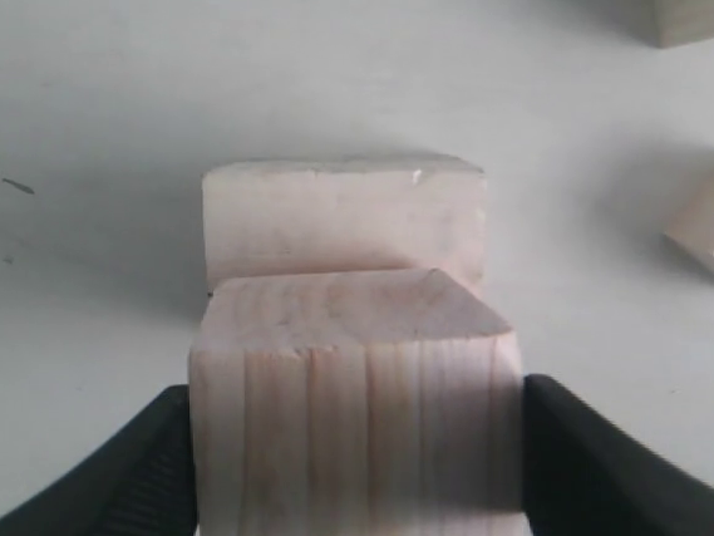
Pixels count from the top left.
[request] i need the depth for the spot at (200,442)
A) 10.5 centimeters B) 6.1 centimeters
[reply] A)
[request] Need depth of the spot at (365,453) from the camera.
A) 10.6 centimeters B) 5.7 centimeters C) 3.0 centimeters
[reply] A)
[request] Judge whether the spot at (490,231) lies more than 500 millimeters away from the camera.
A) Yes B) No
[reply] B)
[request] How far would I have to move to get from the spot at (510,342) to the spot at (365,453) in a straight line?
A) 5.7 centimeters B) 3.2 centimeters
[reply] B)
